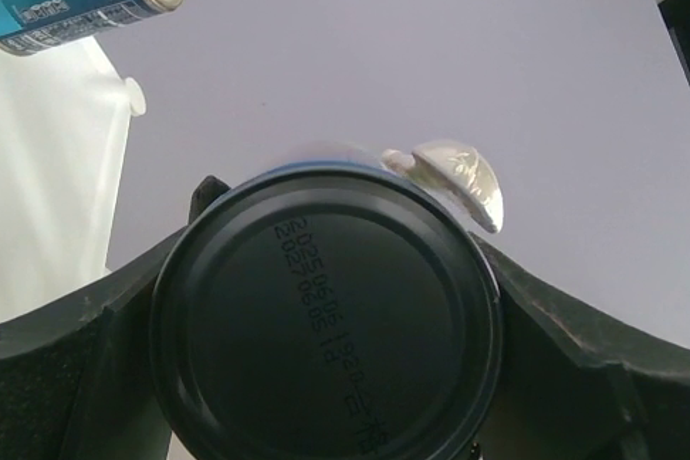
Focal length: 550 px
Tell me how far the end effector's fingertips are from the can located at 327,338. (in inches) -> roughly 2.0 in
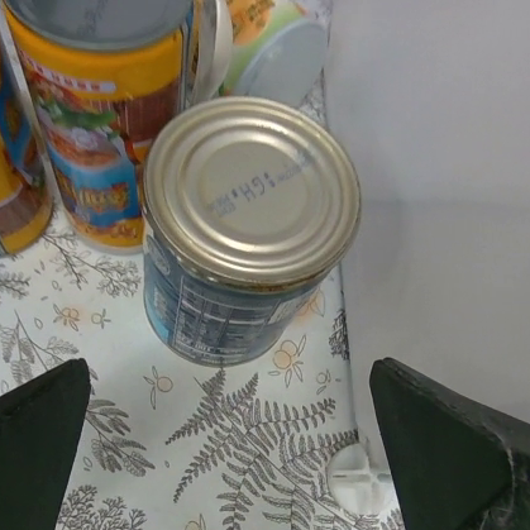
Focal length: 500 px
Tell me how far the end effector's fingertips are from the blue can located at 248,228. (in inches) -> roughly 2.2 in
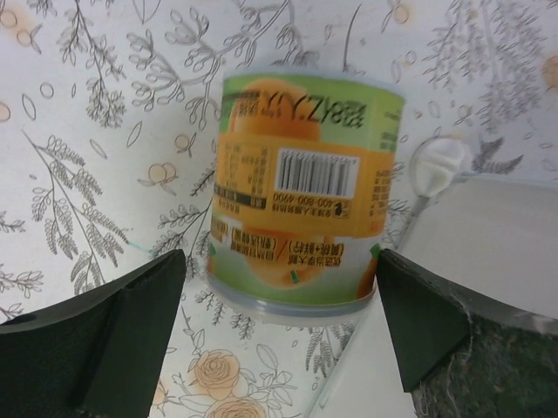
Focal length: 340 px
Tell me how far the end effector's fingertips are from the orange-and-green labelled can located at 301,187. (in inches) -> roughly 1.8 in
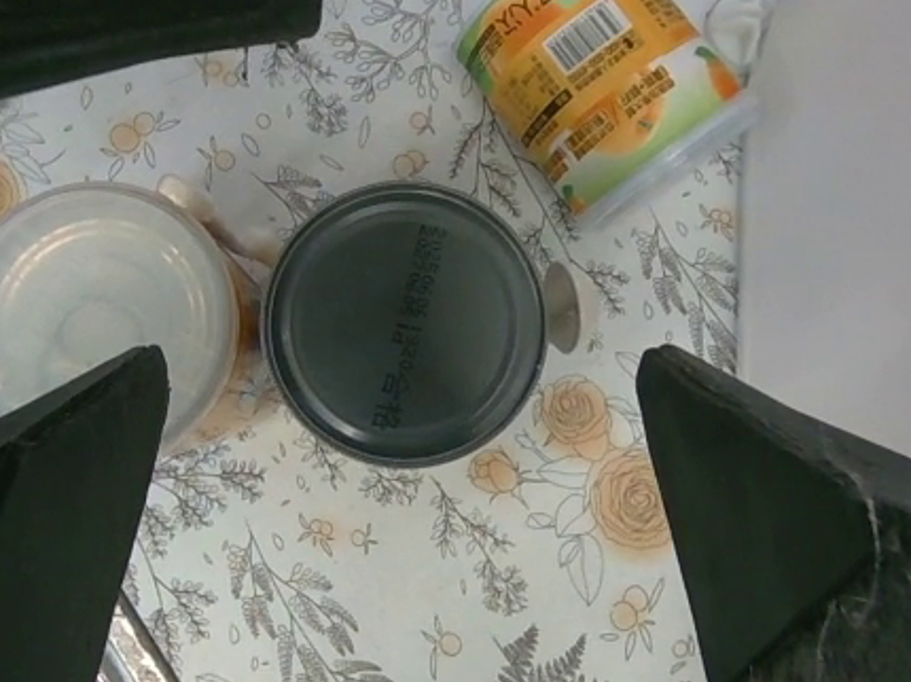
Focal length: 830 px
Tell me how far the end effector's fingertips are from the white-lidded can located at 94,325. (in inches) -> roughly 3.1 in
